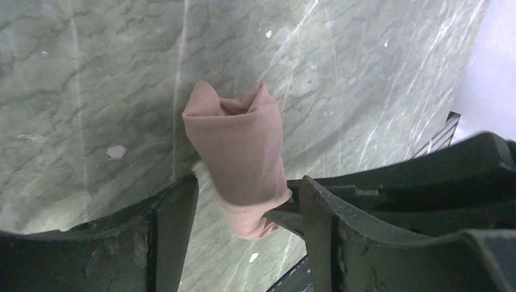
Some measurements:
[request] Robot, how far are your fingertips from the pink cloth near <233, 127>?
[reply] Approx. 4.6 cm
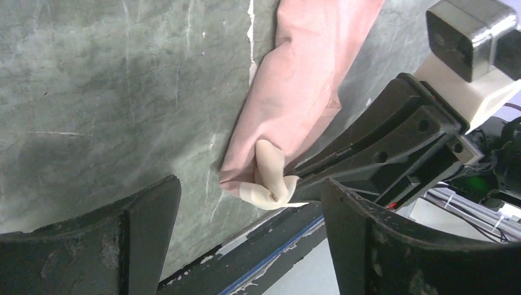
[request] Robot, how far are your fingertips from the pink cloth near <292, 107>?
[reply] Approx. 6.7 cm
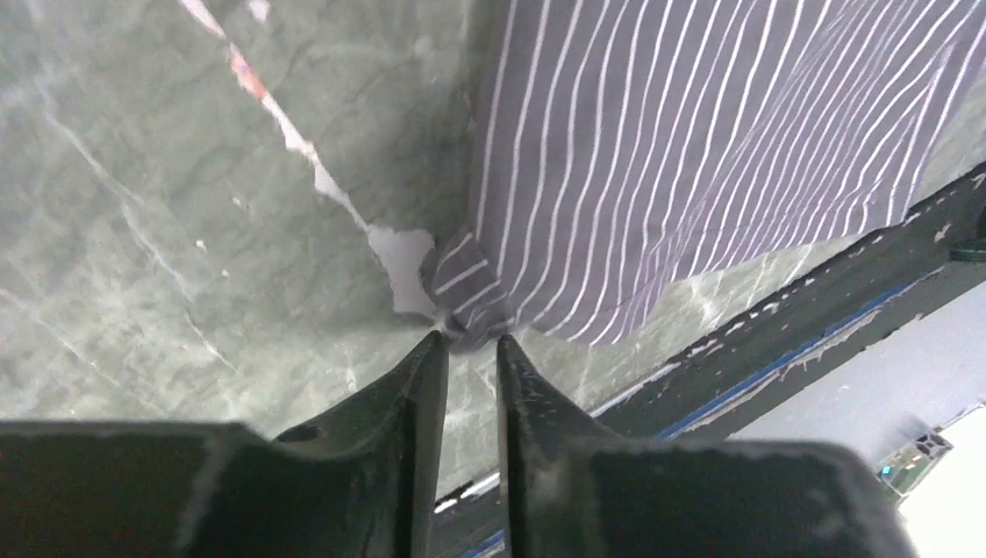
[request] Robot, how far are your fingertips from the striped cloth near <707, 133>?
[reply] Approx. 8.9 cm
